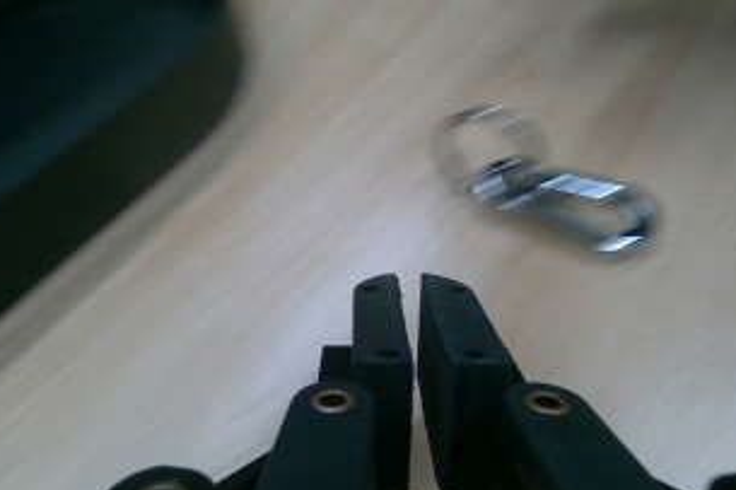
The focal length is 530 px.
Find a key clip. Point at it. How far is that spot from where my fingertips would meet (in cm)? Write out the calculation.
Where the fingertips would meet: at (402, 324), depth: about 11.4 cm
Key clip: at (597, 208), depth: about 15.1 cm
Forward = object depth - fingertip depth = 15.1 - 11.4 = 3.7 cm
Right of the fingertips: about 6.0 cm
Down from the fingertips: about -3.1 cm
Distance = sqrt(forward^2 + right^2 + down^2) = sqrt(3.7^2 + 6.0^2 + (-3.1)^2) = 7.7 cm
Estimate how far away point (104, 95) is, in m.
0.197
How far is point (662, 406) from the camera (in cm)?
11.8
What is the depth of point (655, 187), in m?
0.153
